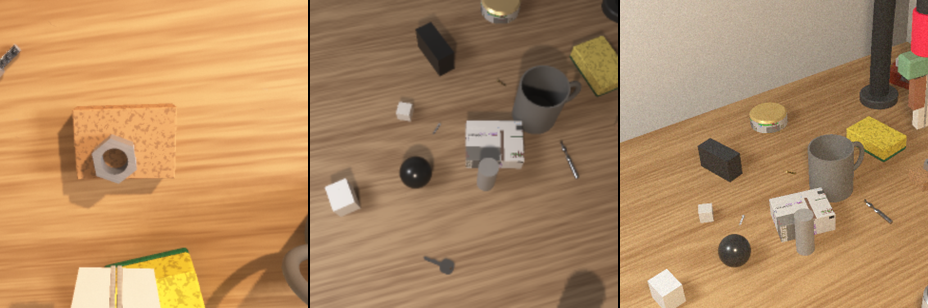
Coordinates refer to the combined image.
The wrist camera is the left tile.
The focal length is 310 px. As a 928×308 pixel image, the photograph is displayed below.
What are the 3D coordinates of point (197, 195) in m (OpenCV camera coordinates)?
(0.031, 0.031, 0.237)

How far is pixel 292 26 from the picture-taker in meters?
0.211

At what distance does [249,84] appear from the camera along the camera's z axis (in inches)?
8.58

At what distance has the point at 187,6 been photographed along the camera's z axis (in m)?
0.202

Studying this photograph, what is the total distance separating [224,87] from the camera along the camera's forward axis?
0.712ft

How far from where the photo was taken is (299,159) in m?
0.235

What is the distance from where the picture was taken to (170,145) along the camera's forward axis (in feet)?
0.659

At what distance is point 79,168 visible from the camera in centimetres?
20.0

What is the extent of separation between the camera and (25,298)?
0.251 m
